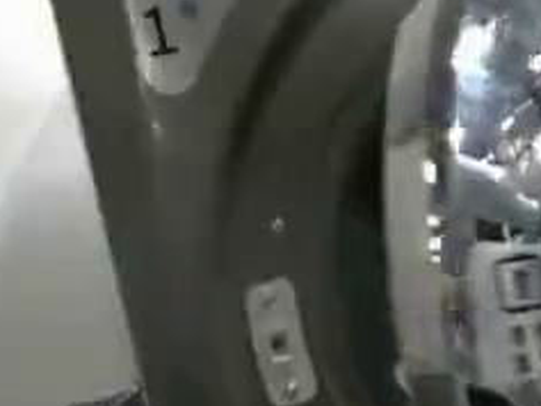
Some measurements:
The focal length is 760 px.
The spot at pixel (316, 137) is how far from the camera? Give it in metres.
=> Around 0.510 m.
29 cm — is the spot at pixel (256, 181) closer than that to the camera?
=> Nope.
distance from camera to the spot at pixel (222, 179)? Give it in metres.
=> Estimated at 0.495 m.
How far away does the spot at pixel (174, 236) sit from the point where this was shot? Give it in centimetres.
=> Somewhere near 49.3 cm.
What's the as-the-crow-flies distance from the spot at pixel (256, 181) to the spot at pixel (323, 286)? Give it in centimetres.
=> About 8.5 cm, straight-line.
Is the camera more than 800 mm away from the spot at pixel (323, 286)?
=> Nope.
